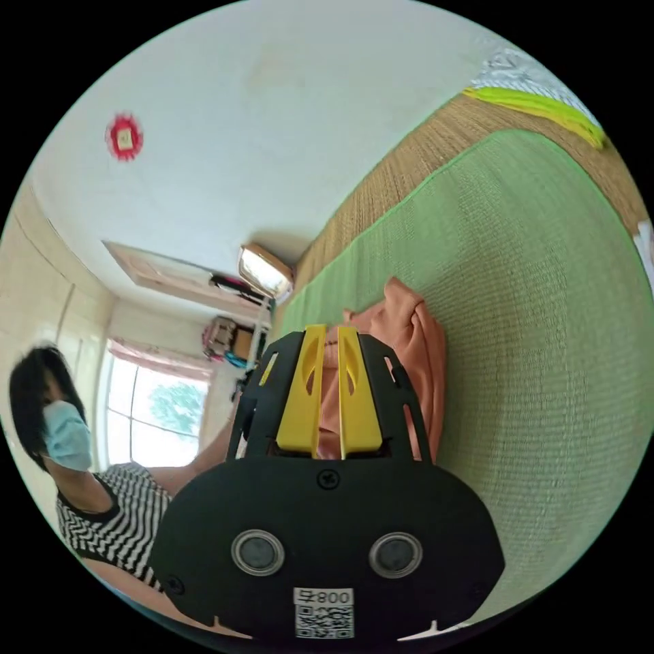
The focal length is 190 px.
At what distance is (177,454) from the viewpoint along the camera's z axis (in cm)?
243.4

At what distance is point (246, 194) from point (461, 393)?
97.1 centimetres

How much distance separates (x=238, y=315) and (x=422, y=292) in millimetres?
2434

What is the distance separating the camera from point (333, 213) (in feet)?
2.449

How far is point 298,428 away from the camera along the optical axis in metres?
0.064

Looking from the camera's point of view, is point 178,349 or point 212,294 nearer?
point 212,294

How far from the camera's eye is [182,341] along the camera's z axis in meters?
2.651

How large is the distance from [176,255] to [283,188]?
3.587 ft

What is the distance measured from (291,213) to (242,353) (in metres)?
2.287

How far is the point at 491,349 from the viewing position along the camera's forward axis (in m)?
0.163

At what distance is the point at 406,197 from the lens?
1.140 feet

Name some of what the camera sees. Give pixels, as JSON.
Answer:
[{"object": "person", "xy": [82, 477]}]

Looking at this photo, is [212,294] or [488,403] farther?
[212,294]

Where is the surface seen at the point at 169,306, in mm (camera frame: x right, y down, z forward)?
(-2445, -376, 2280)

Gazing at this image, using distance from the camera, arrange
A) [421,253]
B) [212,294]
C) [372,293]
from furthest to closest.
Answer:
[212,294] > [372,293] > [421,253]

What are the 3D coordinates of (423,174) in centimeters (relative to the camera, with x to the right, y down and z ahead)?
(20.6, -34.9, 30.8)

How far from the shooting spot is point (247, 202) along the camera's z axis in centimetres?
70.7

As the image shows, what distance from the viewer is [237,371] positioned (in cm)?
311.5
